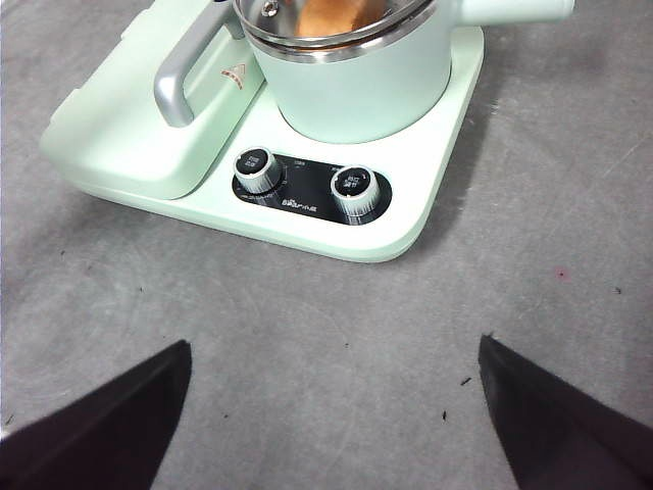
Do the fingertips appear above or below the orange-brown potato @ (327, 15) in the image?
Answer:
below
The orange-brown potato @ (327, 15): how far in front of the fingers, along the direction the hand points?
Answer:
25.9 cm
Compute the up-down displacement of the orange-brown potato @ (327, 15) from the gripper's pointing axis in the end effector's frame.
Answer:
up by 10.4 cm
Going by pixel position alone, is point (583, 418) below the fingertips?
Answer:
yes
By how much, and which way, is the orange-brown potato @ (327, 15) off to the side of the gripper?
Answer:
left by 0.6 cm
